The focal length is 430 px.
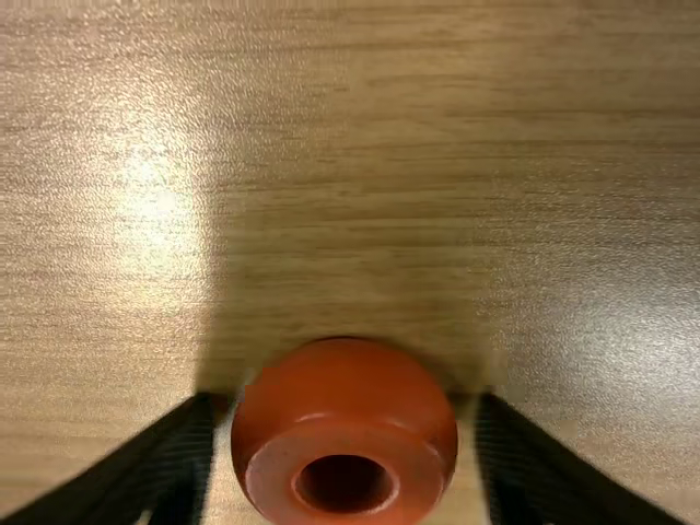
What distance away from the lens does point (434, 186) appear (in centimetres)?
6.9

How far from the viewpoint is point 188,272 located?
77 millimetres

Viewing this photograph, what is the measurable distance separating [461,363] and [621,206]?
41 mm

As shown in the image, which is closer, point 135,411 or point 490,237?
point 490,237

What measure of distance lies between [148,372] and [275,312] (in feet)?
0.106

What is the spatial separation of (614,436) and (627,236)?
53 mm

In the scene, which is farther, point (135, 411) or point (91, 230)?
point (135, 411)

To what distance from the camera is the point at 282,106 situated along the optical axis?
0.063 metres

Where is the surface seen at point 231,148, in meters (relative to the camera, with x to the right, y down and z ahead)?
(-0.017, -0.018, 0.066)

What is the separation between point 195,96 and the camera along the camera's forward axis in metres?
0.062

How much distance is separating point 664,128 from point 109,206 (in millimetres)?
89

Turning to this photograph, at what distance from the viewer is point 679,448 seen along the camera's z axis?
0.099 metres

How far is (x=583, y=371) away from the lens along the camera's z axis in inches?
3.45

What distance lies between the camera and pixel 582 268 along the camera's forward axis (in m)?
0.076

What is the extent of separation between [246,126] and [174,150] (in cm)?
1.2

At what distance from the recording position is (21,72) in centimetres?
6.1

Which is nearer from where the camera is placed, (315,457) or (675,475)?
(315,457)

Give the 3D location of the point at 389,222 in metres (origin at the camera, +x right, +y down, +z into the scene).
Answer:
(0.008, -0.007, 0.072)

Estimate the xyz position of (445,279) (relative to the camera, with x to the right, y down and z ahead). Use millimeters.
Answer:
(19, 3, 77)

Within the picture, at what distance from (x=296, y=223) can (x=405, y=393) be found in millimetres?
34

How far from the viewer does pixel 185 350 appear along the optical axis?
0.086 meters
